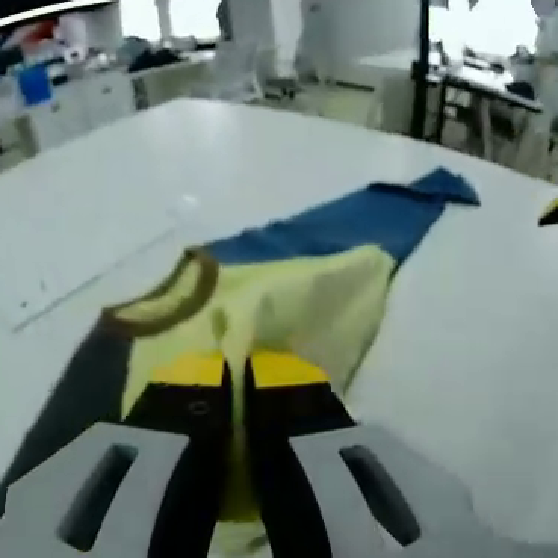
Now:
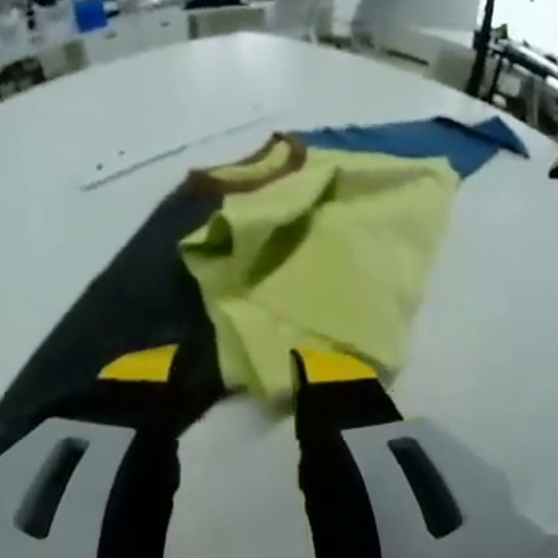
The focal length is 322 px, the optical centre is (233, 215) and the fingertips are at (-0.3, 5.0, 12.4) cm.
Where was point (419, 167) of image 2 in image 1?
[347, 263]
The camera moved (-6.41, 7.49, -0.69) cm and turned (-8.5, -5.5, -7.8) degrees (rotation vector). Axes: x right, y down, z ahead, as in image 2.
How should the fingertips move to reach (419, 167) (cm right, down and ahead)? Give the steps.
Same point in image 1: (347, 263)
Lens distortion: too large to triangulate
Estimated depth ~ 27.2 cm
Right of the camera ~ 18.0 cm
Down from the camera ~ -4.6 cm
Offset = (right, down, depth) - fingertips = (18.0, -4.6, 27.2) - (-0.3, 5.0, 12.4) = (18.3, -9.6, 14.8) cm
Between the fingers? no
